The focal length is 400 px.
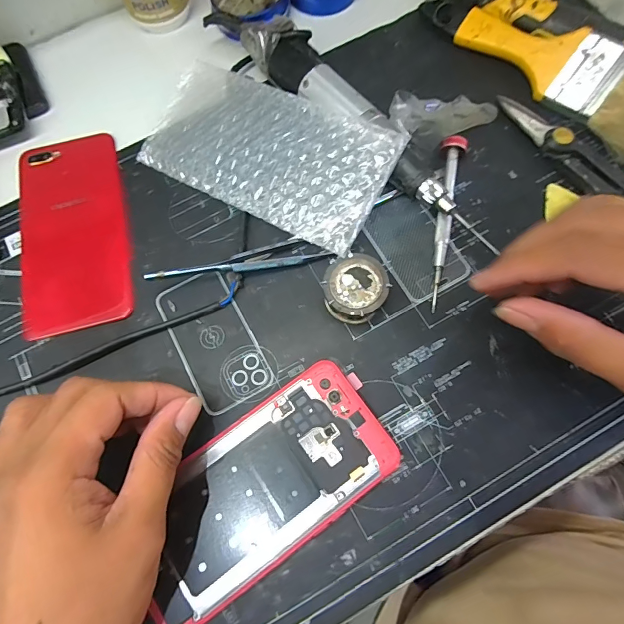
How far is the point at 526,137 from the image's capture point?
0.283m

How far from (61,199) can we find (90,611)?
257 millimetres

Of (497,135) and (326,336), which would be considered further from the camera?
(497,135)

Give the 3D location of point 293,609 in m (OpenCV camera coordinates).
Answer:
(-0.010, 0.158, 0.212)

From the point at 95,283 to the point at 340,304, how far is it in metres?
0.166

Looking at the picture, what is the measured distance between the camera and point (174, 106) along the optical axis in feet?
0.963

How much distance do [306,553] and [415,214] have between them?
0.723ft

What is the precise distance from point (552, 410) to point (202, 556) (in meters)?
0.213

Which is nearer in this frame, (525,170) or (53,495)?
(53,495)

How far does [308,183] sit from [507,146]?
15.2cm

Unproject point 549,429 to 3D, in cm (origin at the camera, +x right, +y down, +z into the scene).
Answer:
(13.7, 6.8, 23.0)

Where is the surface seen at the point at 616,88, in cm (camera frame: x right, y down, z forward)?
(20.1, -14.8, 26.4)

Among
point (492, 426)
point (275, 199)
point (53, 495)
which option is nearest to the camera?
point (53, 495)

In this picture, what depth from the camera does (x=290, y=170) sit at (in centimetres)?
25.6

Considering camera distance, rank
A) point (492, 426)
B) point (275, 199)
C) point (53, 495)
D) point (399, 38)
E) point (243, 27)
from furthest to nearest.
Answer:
1. point (399, 38)
2. point (243, 27)
3. point (275, 199)
4. point (492, 426)
5. point (53, 495)

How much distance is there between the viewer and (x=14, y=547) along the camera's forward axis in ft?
0.482

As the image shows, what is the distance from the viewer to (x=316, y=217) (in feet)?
0.819

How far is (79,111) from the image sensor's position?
0.323 m

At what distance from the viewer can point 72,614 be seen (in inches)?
5.82

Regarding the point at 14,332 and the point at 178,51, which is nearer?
the point at 14,332

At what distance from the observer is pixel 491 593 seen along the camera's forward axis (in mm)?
295

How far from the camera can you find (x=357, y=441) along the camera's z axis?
22.7cm

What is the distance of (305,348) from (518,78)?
0.828 feet
